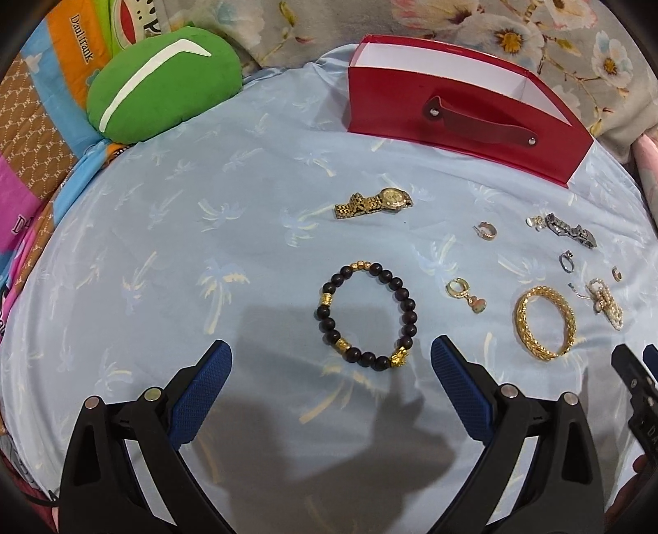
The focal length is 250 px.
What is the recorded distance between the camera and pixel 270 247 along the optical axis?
18.2 cm

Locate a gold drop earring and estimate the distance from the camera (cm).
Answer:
(464, 294), 15.1 cm

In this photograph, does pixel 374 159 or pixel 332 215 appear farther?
pixel 374 159

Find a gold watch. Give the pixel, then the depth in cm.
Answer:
[372,203], 19.6 cm

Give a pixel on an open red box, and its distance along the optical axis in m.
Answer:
(464, 110), 0.208 m

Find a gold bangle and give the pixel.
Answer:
(545, 323)

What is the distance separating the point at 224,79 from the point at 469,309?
57.5 centimetres

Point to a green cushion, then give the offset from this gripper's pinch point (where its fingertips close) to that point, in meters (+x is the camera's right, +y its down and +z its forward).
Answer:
(161,84), offset (-0.323, -0.386, 0.179)

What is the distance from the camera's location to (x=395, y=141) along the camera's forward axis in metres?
0.252

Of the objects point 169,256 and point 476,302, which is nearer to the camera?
point 476,302

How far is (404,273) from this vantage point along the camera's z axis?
0.536 ft

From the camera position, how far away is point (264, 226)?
194mm

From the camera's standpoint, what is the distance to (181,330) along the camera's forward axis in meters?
0.146

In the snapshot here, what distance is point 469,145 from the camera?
0.243m

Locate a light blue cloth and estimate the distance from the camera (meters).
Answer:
(164, 255), 0.184 meters

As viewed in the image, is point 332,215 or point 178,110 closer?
point 332,215

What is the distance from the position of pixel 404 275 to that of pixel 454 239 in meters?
0.056

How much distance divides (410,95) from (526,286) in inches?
8.51

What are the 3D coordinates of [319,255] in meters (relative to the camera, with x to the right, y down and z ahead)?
(-0.007, -0.008, 0.175)

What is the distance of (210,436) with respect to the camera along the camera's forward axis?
108 mm

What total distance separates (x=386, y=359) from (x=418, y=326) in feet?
0.098

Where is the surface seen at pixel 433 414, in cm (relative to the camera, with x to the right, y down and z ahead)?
(5.6, 8.0, 11.1)

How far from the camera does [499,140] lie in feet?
0.673
